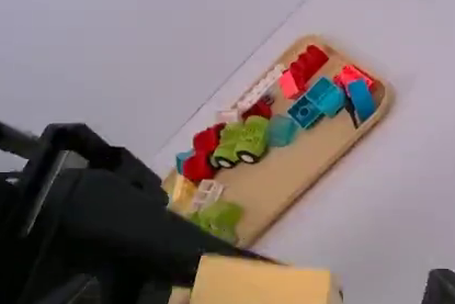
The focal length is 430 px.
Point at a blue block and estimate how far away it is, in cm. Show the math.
Position in the image: (323, 93)
Edge pixels: (316, 107), (337, 87)
Span in the image = √((337 - 316)² + (107 - 87)²) = 29 px
True span ≈ 3.3 cm
Distance = focal length × true span / span in the image = 430 × 3.3 / 29 = 48.9 cm
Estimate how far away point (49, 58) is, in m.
0.69
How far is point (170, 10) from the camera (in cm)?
71.0
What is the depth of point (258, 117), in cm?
57.8
